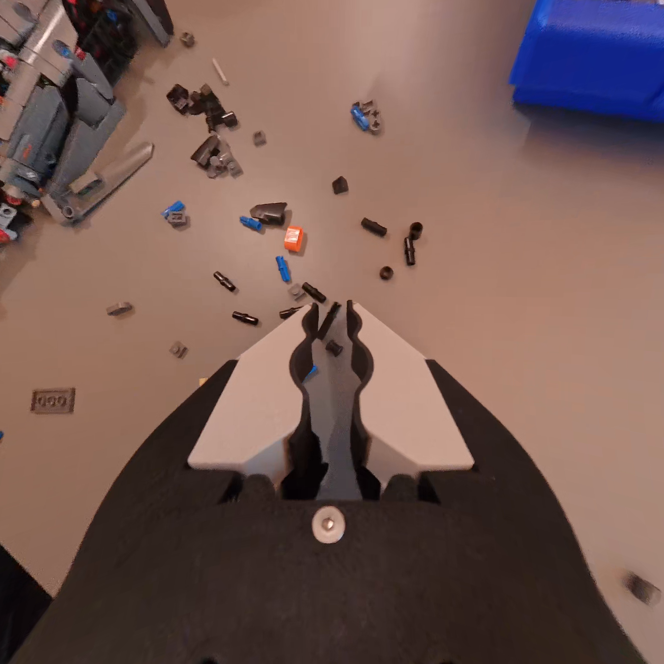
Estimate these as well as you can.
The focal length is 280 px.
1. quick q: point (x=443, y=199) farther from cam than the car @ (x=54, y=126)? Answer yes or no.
No
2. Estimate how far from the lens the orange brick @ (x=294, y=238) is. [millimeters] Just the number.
169
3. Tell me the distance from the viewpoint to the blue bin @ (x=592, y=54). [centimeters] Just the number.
11.7
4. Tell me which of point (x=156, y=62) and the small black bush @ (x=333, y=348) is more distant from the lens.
point (x=156, y=62)
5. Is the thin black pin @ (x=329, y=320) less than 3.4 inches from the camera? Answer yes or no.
No
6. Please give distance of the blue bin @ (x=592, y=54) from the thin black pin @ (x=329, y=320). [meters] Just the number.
0.163
